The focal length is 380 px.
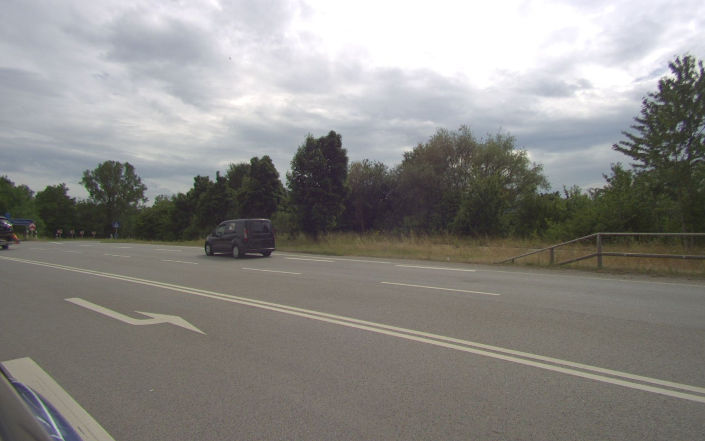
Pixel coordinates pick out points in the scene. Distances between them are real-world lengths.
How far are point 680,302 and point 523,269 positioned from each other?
527 cm

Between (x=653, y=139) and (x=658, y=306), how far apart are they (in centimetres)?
1574

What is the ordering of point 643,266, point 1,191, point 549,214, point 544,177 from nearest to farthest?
point 643,266
point 549,214
point 544,177
point 1,191

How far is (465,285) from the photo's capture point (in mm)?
9287

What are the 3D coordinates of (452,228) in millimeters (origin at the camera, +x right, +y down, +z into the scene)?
(7773, 623, 30026)

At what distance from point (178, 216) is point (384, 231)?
3047cm

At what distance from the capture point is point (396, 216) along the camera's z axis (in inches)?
1426

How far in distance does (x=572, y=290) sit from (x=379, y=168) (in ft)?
108

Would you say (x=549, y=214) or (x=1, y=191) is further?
(x=1, y=191)

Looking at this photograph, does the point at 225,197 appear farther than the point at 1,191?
No

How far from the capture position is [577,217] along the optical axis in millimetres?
23053

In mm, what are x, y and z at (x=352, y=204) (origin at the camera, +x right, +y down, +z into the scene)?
(46, -1526, 37807)

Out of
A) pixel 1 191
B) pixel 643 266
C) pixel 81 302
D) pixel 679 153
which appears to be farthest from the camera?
pixel 1 191

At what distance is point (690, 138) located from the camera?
1801 cm

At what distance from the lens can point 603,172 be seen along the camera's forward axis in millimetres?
22265

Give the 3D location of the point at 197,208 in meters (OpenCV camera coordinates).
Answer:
(-18.54, -1.42, 45.97)

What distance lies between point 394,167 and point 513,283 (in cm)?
3022

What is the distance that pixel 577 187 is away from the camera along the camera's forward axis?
2572 cm

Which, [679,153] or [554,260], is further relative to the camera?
[679,153]

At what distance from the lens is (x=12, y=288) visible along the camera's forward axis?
389 inches

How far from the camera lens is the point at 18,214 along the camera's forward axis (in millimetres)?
50566

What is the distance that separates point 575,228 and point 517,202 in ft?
21.0

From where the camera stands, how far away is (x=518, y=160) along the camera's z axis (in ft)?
108
